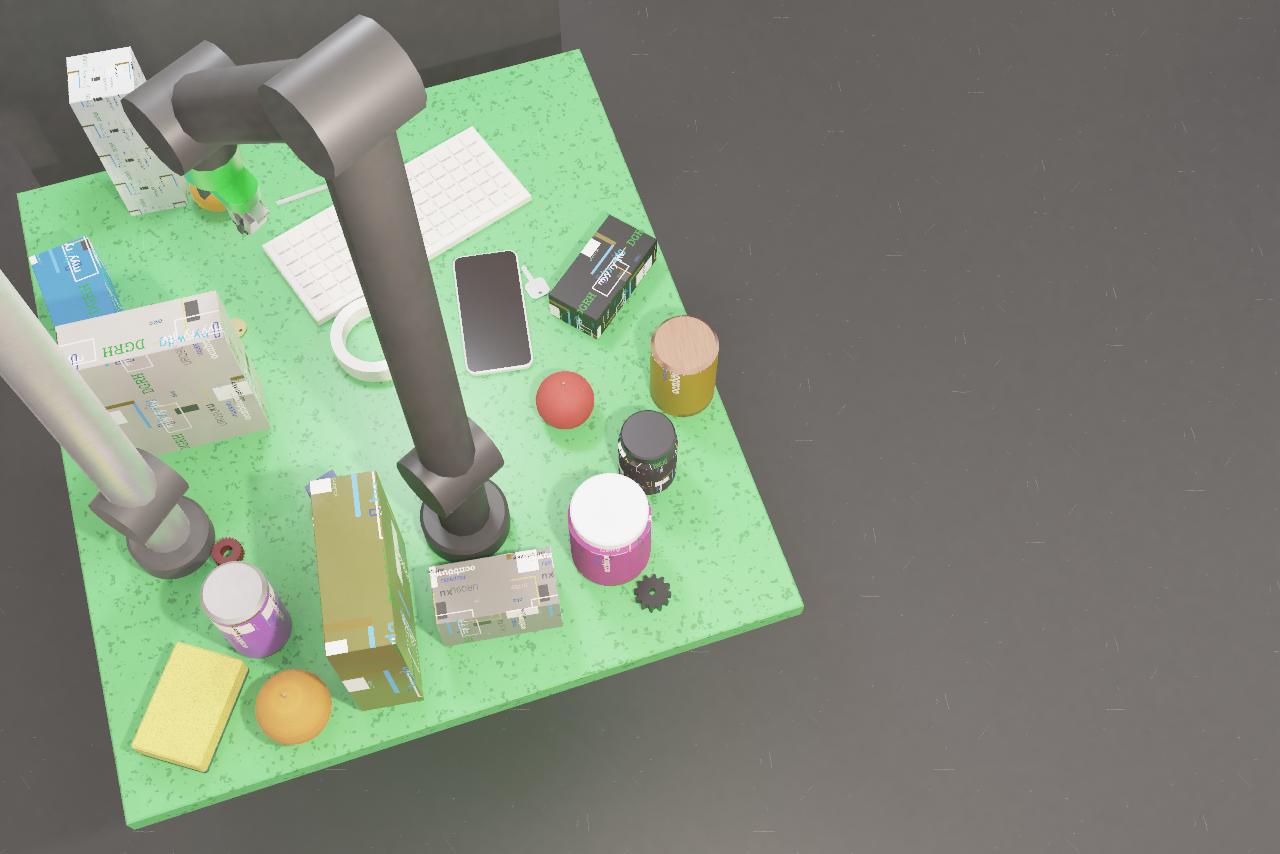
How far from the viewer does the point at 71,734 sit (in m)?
2.147

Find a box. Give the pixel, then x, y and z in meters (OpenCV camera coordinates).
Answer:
(365,591), at (-0.255, 0.153, 1.331)

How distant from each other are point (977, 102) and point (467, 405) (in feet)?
4.750

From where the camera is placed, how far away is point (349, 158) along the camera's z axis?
913 millimetres

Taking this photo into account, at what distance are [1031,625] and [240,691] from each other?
126.3cm

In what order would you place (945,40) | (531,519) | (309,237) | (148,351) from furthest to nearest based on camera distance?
(945,40), (309,237), (531,519), (148,351)

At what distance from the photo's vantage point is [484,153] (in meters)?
1.769

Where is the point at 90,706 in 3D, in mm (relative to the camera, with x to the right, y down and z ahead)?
(-830, 422, 2166)

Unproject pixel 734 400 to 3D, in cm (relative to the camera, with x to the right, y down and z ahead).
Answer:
(15.8, -4.4, 239.7)

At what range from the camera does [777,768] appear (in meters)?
2.128

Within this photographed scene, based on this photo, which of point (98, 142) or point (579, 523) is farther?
point (98, 142)

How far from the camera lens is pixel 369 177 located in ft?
3.153

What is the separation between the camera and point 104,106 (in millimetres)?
1571

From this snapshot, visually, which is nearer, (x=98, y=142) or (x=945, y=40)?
(x=98, y=142)

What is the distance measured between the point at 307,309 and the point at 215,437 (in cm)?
18.9

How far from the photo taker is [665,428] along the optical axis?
1.517 meters

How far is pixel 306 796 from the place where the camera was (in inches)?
82.98
